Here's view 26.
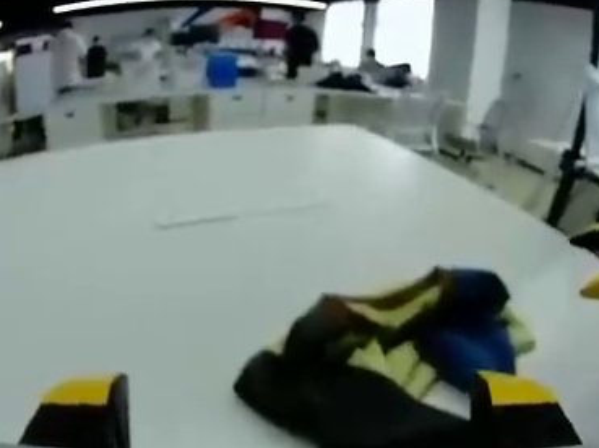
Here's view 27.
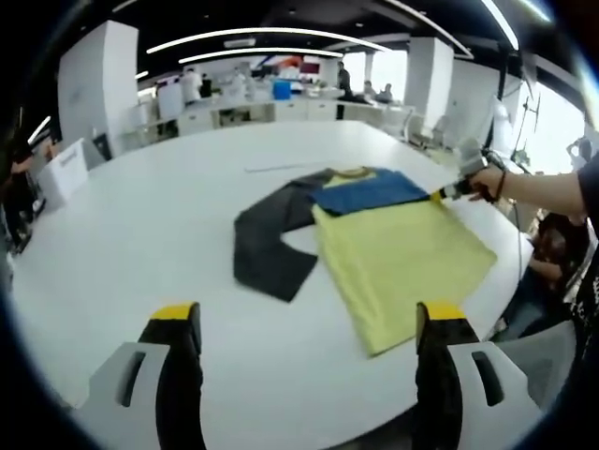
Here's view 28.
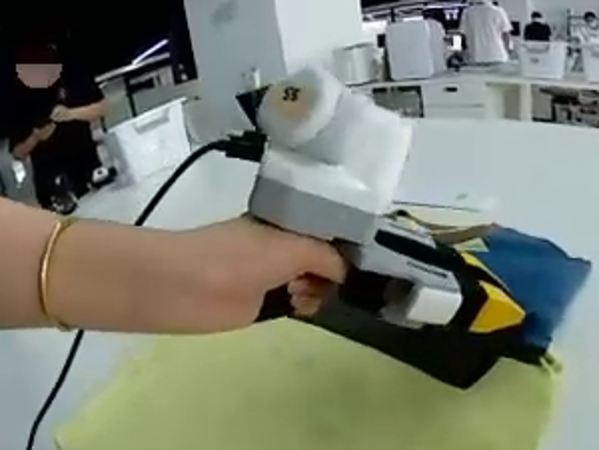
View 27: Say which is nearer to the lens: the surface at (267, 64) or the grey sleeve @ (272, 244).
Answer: The grey sleeve @ (272, 244).
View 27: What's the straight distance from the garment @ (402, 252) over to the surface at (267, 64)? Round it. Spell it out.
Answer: Six hundred seventy centimetres.
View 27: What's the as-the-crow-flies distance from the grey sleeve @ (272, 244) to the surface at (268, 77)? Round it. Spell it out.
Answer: Six hundred eleven centimetres.
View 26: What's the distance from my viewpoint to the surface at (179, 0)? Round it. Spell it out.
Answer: Four hundred ninety-seven centimetres.
